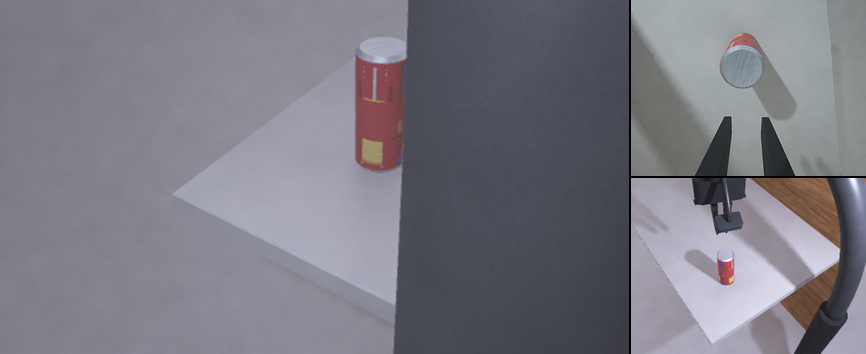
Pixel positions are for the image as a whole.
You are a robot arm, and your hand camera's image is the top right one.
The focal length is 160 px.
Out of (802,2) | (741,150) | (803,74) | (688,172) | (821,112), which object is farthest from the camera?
(688,172)

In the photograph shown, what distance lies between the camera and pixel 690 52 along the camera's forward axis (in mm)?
302

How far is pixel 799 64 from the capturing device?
31.4 centimetres

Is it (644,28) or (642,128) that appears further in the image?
(642,128)

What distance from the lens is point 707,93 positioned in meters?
0.34

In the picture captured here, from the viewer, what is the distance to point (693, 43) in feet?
0.96

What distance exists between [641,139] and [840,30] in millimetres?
1251

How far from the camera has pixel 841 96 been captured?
1300 millimetres

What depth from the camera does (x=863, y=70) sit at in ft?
3.94

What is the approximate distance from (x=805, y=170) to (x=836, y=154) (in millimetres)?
99

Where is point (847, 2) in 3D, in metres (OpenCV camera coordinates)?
(0.637, -0.554, 1.000)

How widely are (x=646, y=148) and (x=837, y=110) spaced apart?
1.41 m

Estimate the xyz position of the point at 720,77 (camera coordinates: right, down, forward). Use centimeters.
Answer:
(-5.9, -2.2, 32.4)

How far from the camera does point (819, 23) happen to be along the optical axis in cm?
28.1

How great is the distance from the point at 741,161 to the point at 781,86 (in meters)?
0.25

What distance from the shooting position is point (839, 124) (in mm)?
1424

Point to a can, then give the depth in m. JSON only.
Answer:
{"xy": [742, 62], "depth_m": 0.173}

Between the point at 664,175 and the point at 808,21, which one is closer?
the point at 808,21
